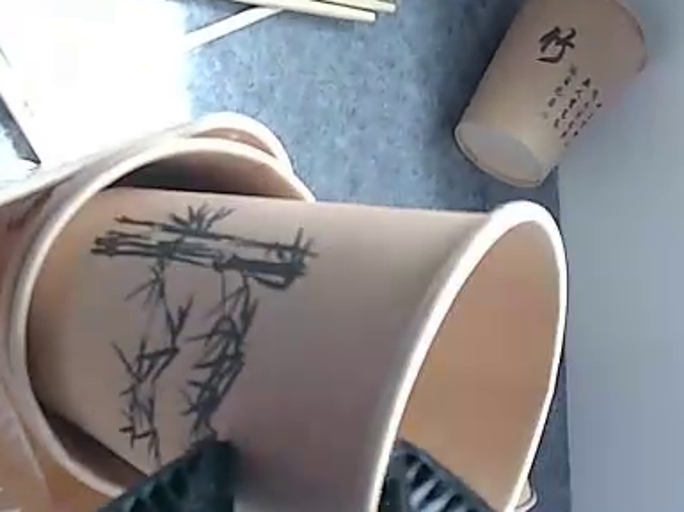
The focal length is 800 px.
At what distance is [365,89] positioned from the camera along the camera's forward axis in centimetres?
40.1

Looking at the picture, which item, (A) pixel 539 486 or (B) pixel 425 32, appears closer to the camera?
(B) pixel 425 32

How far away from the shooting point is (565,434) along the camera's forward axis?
20.53 inches

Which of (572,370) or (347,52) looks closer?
(347,52)

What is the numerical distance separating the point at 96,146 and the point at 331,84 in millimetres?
122

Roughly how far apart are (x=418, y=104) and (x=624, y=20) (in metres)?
0.107

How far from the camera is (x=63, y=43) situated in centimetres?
30.7

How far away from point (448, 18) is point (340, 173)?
108 mm

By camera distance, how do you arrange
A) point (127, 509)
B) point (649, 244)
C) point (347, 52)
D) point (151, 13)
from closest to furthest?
point (127, 509), point (151, 13), point (347, 52), point (649, 244)

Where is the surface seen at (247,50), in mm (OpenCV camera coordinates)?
(-42, -90, 358)

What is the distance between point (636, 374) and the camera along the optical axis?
47.5cm

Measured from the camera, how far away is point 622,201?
470mm

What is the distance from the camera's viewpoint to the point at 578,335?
503mm

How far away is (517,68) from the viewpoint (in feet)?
1.347

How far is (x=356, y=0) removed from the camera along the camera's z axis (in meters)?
0.390

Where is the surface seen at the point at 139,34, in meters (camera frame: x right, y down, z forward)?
(-0.082, -0.089, 0.326)

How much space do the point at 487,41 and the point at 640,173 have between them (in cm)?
11.1

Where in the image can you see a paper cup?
[292, 324]
